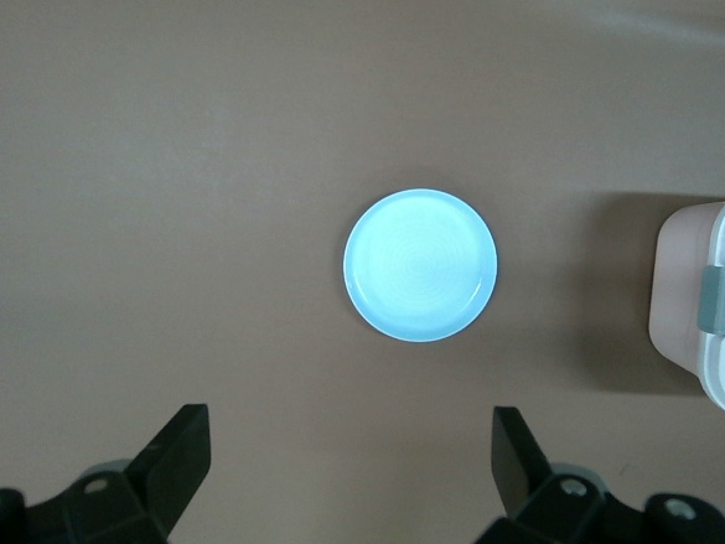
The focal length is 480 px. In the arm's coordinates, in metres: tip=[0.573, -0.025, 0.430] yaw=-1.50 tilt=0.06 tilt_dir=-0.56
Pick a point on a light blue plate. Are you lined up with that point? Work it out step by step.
Light blue plate: pixel (420, 265)
Where the gripper would land: (360, 289)
Error right in the image ≈ 0.074 m
Error up in the image ≈ 0.028 m
Image right, in the arm's axes = (cos(yaw), sin(yaw)) = (cos(-1.50), sin(-1.50)) = (0.071, -0.997)
Image up, in the arm's axes = (-sin(yaw), cos(yaw)) = (0.997, 0.071)
Move = error right × image right + error up × image up = 0.074 × (0.071, -0.997) + 0.028 × (0.997, 0.071) = (0.033, -0.072) m
Target = tip + move = (0.573, -0.025) + (0.033, -0.072) = (0.606, -0.097) m
Length of the move = √(0.033² + (-0.072)²) = 0.079 m
Lined up (within 0.02 m)? 0.079 ≥ 0.02, so no
